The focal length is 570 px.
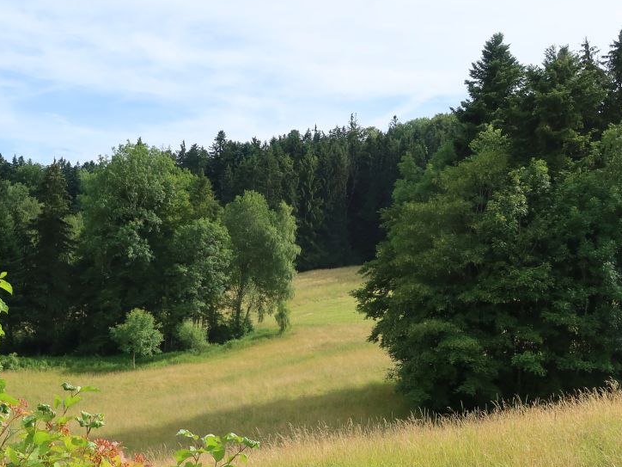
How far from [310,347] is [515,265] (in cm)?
2114

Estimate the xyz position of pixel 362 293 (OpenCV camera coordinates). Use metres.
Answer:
(2.19, 2.56, 24.35)

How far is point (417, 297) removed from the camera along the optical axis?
65.3 ft

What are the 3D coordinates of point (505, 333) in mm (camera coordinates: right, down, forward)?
(6508, 3347, 19407)

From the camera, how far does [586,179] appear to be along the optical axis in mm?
19386

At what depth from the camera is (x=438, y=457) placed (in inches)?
261

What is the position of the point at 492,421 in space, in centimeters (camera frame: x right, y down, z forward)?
(296, 307, 942)

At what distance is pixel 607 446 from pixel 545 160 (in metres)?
17.7

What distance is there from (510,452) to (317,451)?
2592 millimetres

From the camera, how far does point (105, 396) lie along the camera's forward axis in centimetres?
3004

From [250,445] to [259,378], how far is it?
2946 centimetres

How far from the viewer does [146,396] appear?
98.2 ft

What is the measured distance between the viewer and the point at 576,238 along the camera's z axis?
18838 mm

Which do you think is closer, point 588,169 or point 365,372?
point 588,169

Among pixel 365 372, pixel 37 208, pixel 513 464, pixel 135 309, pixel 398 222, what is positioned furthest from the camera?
pixel 37 208

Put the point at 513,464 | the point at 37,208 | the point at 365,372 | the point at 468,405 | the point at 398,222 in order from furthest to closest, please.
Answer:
the point at 37,208, the point at 365,372, the point at 398,222, the point at 468,405, the point at 513,464

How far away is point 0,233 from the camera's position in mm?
43005

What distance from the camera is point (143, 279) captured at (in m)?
44.9

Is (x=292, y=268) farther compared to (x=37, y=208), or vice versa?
(x=37, y=208)

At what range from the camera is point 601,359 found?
58.9 ft

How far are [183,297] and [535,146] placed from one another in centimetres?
2915

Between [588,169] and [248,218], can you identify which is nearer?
[588,169]

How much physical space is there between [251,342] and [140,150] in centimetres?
1809
